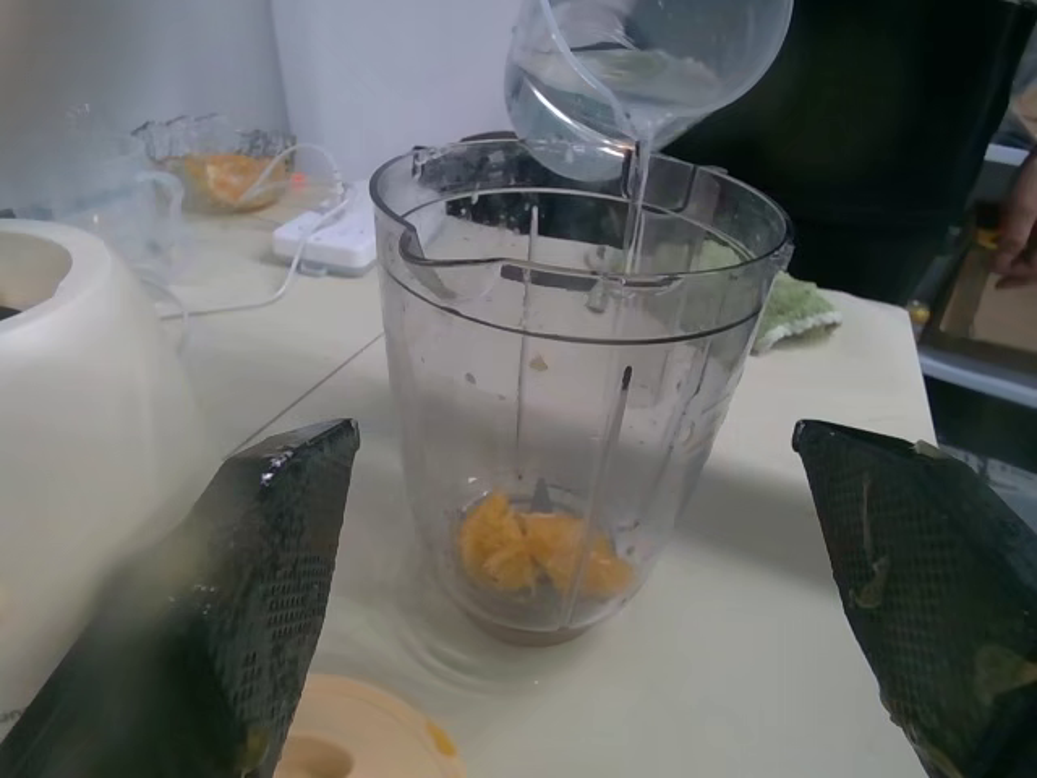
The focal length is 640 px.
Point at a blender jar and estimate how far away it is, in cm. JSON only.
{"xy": [592, 428], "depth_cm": 17.5}
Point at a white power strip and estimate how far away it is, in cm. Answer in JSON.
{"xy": [341, 250], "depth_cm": 51.8}
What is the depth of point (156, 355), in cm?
20.8
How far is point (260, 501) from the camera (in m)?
0.07
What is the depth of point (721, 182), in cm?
21.4
